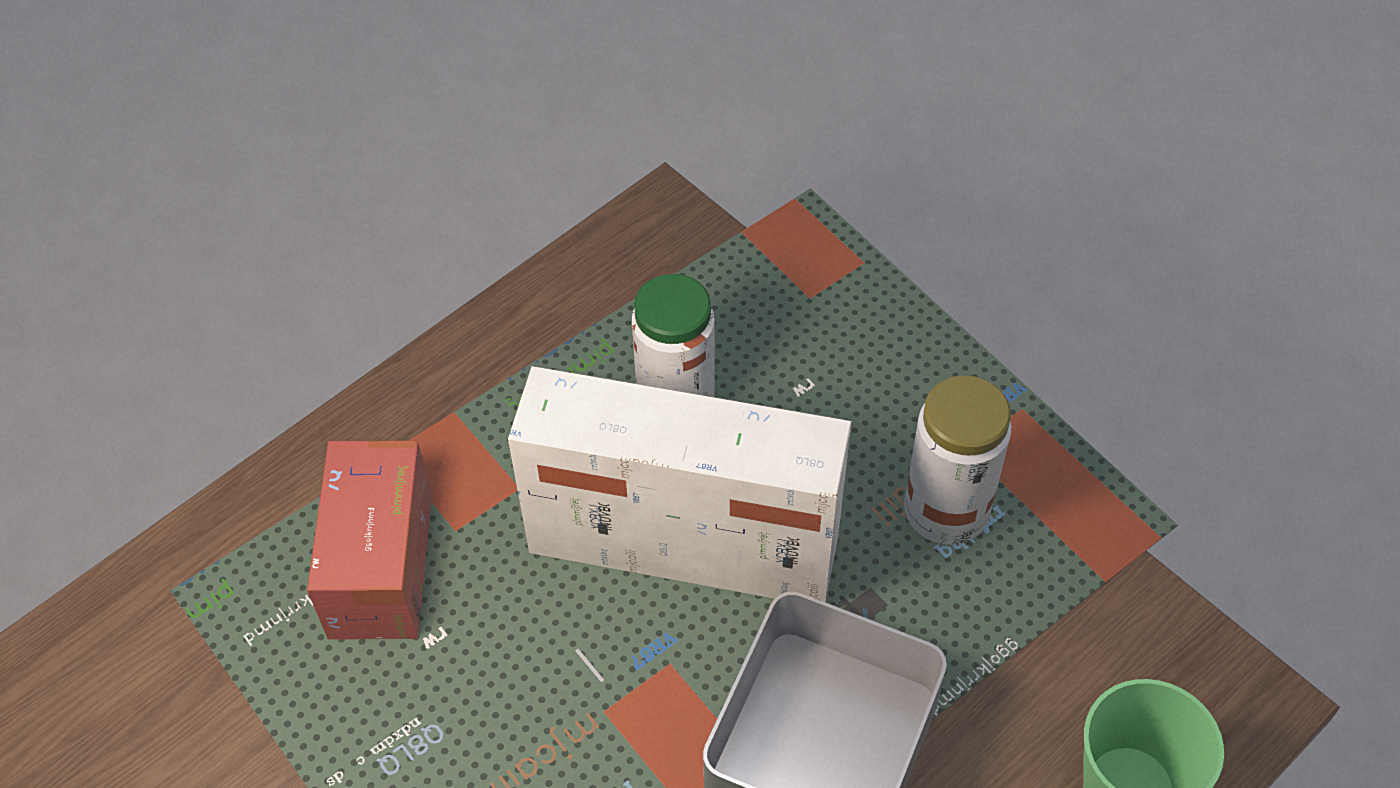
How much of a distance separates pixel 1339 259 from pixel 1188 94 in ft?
1.175

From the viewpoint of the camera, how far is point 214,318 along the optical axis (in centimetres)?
242.7

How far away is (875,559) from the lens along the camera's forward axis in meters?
1.295

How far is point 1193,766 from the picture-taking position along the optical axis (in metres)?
1.161

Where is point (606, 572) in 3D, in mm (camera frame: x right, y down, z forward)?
(-69, 132, 1291)

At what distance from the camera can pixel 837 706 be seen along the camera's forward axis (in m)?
1.226

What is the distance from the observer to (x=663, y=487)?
3.865ft

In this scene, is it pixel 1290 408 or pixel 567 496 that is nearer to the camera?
pixel 567 496

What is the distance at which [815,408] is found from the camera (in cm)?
137.0

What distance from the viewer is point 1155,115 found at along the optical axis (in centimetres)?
262.4

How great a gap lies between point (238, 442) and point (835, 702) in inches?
51.30

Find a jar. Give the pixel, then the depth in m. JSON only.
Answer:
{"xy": [957, 459], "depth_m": 1.201}

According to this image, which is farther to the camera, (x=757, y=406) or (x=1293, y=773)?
(x=1293, y=773)

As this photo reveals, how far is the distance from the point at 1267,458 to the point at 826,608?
1265 mm

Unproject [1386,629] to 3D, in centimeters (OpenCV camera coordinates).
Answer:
(84.3, 28.9, 214.5)

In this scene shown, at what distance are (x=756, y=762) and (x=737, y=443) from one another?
0.225 metres

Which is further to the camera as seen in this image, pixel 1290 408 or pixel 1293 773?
pixel 1290 408

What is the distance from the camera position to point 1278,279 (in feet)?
8.034
